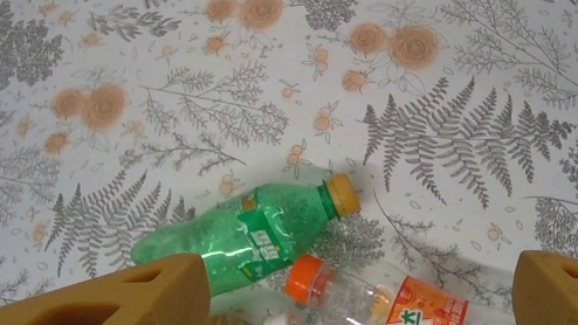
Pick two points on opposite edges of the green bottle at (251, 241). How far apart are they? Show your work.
Physical size ≈ 5.7 cm
Opposite edges: (233, 198), (266, 276)
Size in the image = √((266 − 233)² + (276 − 198)²) = 85 px
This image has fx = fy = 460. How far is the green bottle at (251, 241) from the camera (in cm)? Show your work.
Distance from the camera = focal length × physical size / size in the image = 460 × 5.7 / 85 = 30.8 cm
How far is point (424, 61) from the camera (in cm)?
37.7
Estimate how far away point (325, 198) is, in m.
0.328
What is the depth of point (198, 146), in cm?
39.6
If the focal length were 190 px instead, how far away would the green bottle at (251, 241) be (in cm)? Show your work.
Distance from the camera = focal length × physical size / size in the image = 190 × 5.7 / 85 = 12.7 cm
